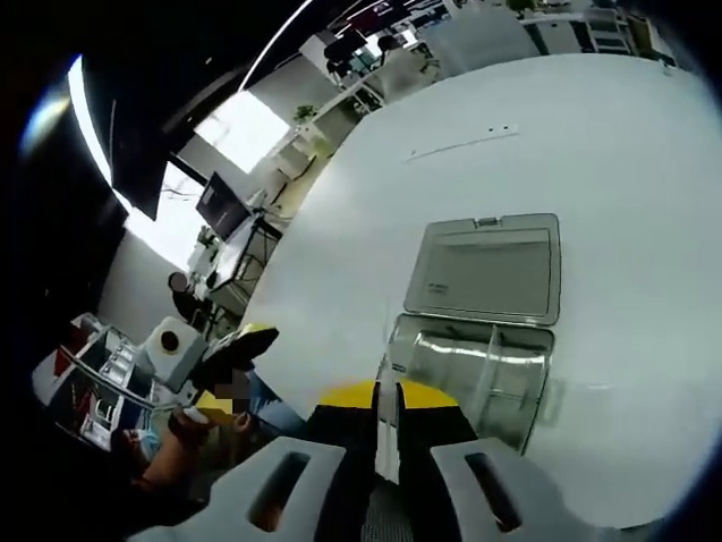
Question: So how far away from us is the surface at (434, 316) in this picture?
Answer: 0.226 m or so.

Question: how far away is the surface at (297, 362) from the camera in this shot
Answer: The surface at (297, 362) sits about 0.410 m away.

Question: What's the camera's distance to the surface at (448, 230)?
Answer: The surface at (448, 230) sits about 0.276 m away.

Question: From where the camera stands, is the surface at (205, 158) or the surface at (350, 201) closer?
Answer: Going with the surface at (350, 201).

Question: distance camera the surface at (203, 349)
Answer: It's roughly 0.224 m from the lens.

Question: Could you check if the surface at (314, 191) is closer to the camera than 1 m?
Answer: Yes.

